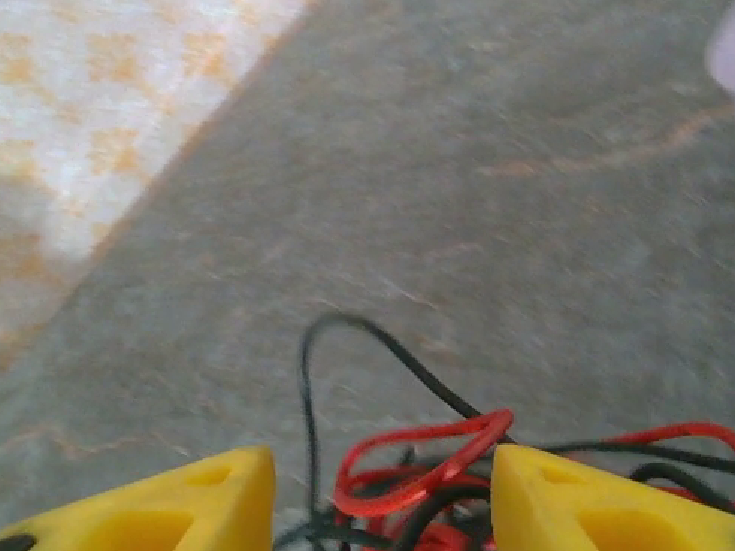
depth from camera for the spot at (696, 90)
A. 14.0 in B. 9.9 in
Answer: B
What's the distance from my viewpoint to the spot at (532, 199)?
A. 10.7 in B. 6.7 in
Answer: A
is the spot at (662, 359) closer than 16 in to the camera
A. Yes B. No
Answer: A
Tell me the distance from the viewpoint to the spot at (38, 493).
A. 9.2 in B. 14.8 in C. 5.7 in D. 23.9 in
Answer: B
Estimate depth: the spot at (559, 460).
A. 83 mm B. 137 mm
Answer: A
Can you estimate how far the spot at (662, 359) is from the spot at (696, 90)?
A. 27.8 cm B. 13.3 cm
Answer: B
